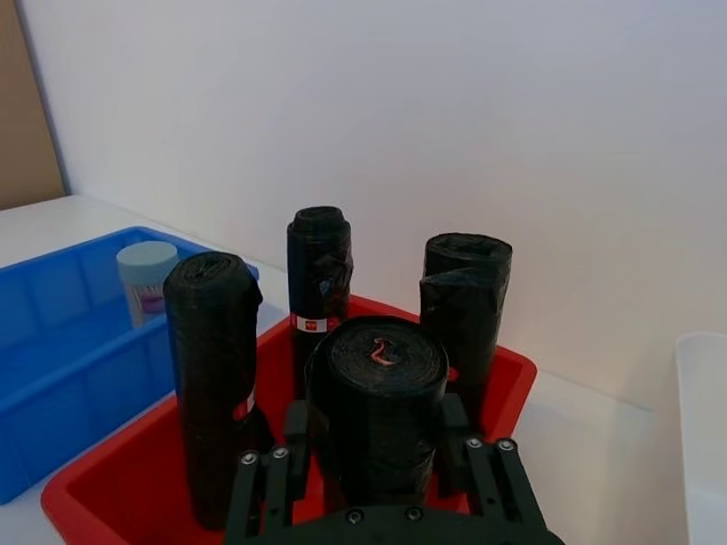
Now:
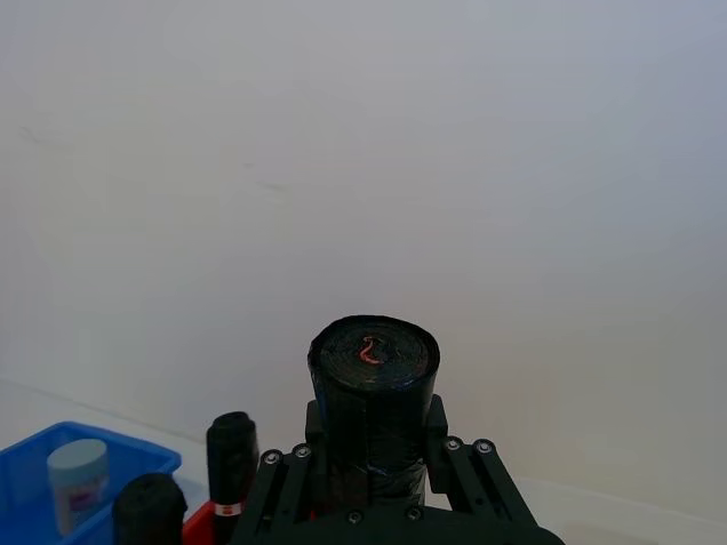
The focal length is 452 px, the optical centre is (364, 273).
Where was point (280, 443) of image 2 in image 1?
[369, 275]
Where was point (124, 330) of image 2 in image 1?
[198, 138]
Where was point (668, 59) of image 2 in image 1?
out of view
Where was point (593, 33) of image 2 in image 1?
out of view
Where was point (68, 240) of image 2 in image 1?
[132, 24]
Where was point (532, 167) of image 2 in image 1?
out of view
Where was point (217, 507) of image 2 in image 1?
[299, 321]
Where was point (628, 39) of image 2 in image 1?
out of view
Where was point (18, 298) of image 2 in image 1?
[91, 103]
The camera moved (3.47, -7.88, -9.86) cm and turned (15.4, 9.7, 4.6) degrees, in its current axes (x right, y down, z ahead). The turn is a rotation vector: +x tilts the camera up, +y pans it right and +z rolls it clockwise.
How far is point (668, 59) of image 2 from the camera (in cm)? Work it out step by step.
Match in image 1: out of view, so can't triangulate
Estimated depth ~ 34.7 cm
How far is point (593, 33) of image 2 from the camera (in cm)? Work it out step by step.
Match in image 1: out of view, so can't triangulate
Estimated depth ~ 36.2 cm
